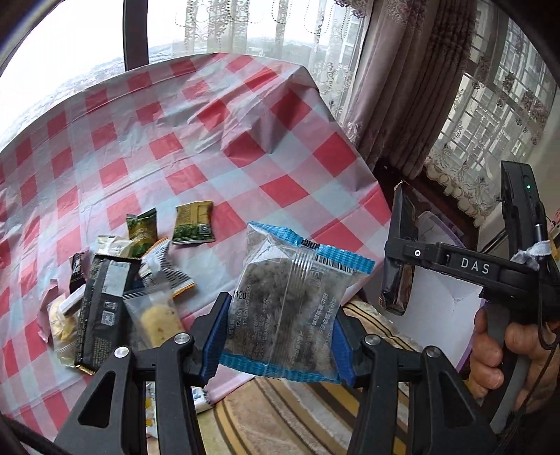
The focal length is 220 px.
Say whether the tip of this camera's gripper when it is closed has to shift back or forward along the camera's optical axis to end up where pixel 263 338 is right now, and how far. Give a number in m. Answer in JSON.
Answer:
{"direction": "back", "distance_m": 0.027}

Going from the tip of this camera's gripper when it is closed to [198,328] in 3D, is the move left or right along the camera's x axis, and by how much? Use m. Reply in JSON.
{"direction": "left", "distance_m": 0.032}

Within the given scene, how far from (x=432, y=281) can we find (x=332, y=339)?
492 millimetres

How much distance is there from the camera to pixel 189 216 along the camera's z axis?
9.99 inches

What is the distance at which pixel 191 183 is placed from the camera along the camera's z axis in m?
0.31

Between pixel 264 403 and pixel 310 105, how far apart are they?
39.9cm

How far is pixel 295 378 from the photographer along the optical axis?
10.0 centimetres

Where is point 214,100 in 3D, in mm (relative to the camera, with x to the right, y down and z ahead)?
(-122, -279, 347)

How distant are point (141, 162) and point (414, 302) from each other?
615 millimetres

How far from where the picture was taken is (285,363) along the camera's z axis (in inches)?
3.97

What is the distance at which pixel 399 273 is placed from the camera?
0.547ft

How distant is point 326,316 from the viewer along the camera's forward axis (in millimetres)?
103

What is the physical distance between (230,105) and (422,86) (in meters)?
1.47

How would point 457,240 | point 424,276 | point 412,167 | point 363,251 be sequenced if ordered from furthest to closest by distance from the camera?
point 412,167, point 424,276, point 457,240, point 363,251

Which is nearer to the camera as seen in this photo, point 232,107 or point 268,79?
point 268,79

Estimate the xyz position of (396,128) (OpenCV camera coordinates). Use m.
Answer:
(0.908, -0.855, 1.282)

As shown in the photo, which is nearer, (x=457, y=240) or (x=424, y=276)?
(x=457, y=240)

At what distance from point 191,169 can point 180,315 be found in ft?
0.78

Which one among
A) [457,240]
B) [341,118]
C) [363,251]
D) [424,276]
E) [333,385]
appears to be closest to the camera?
[333,385]

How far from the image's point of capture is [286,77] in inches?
11.29

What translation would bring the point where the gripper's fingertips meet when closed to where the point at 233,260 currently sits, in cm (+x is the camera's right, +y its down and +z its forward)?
(-4.8, -1.3, 11.4)

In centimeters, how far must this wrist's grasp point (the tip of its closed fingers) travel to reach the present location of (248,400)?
9.6

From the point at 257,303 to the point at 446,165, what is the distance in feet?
6.13

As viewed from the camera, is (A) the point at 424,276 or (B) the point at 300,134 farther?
(A) the point at 424,276

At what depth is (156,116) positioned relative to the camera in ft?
1.14

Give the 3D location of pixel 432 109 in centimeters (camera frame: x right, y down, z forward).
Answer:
(105.7, -90.0, 96.3)

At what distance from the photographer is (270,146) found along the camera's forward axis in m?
0.35
